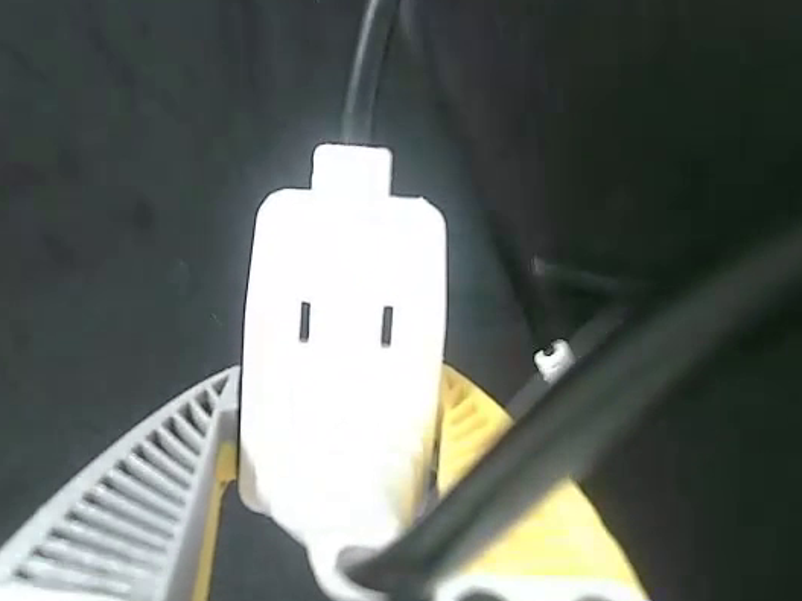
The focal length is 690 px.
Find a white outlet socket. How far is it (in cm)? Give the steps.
Pixel: (341, 320)
Opposite edges: (242, 366), (440, 381)
Size in pixels = √((440 − 242)² + (381 − 366)²) = 199 px
Physical size ≈ 3.3 cm
Depth = focal length × physical size / size in pixels = 690 × 3.3 / 199 = 11.4 cm
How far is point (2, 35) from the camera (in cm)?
29.3
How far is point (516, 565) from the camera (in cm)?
8.4
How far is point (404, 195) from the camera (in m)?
0.261
